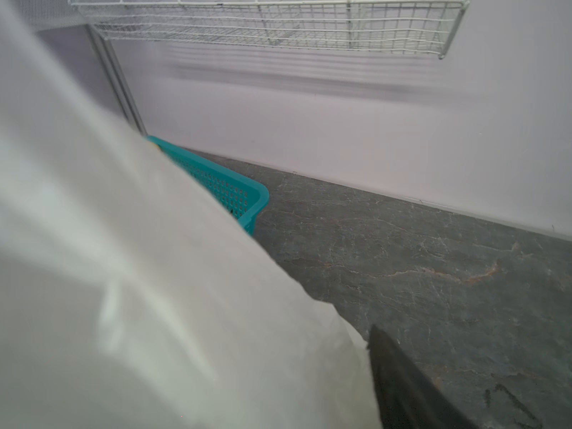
> Looking at this photo, what's the depth of point (523, 341)?
A) 0.440 metres
B) 0.305 metres
C) 0.212 metres
B
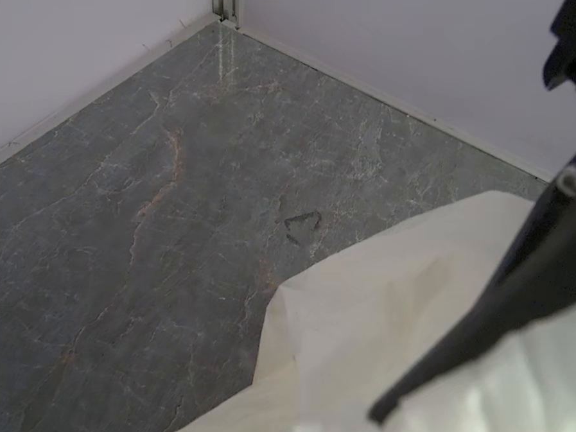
> Looking at this photo, what's the depth of point (271, 236)?
A) 0.439 metres
B) 0.740 metres
C) 1.247 metres
D) 2.100 metres
A
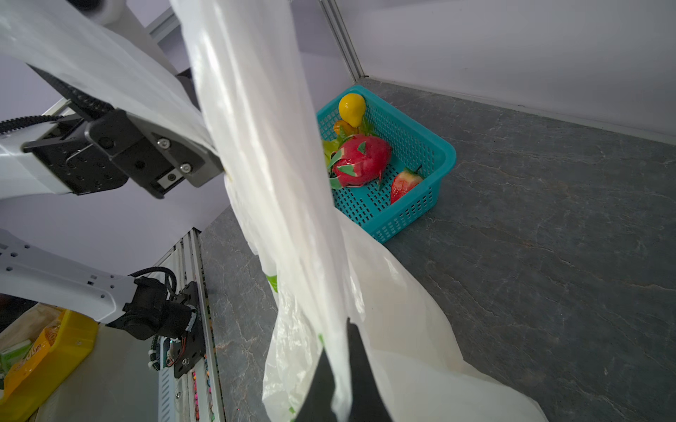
> Looking at this photo, what's the depth of point (579, 268)?
A) 0.517 metres
B) 0.960 metres
C) 0.279 metres
C
